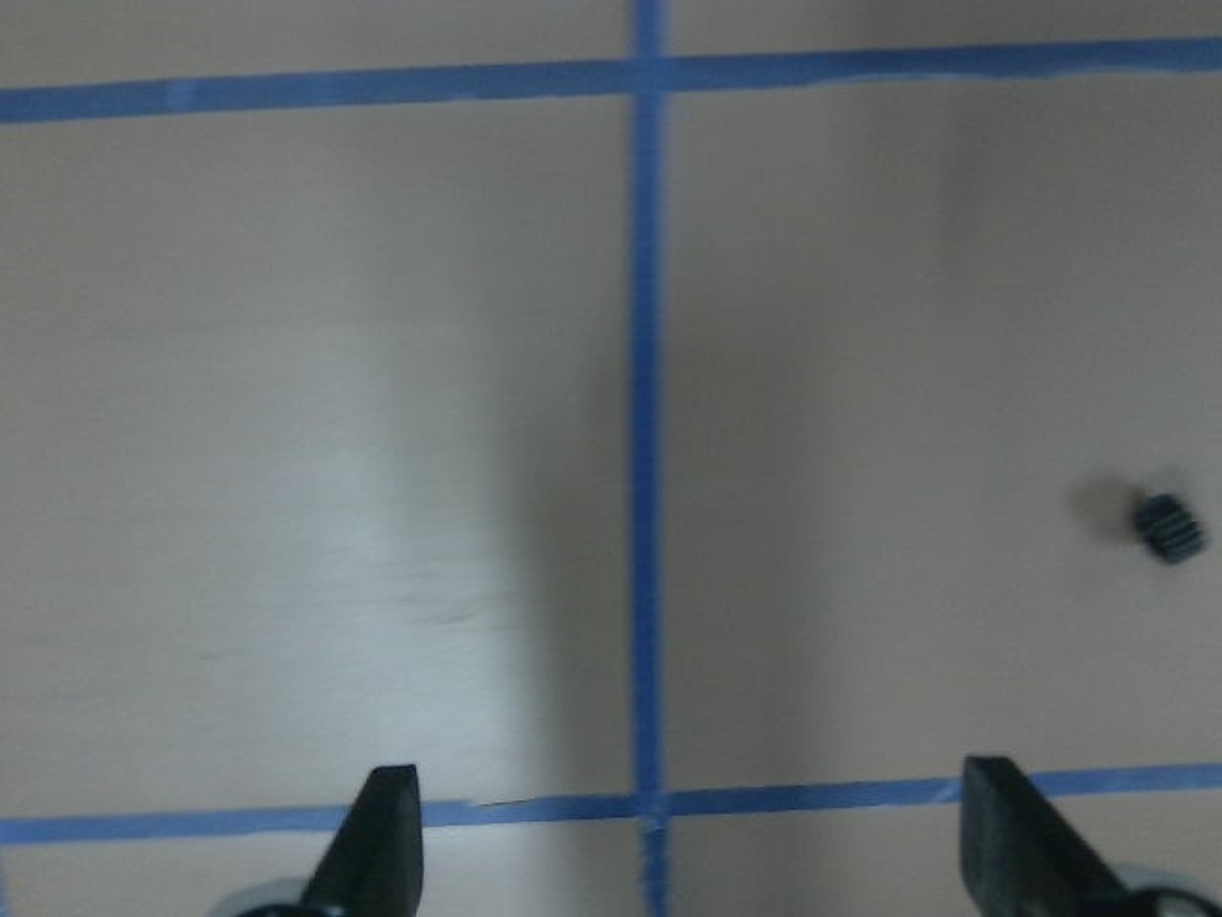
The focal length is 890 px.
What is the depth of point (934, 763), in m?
0.331
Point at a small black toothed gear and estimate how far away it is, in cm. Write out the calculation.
Pixel: (1165, 524)
Edges: (1149, 498), (1189, 559)
Span in the image = √((1189 - 1149)² + (559 - 498)²) = 73 px
Physical span ≈ 2.6 cm
Distance = focal length × physical span / span in the image = 890 × 2.6 / 73 = 31.7 cm
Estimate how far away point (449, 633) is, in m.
0.318
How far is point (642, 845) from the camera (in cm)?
33.9
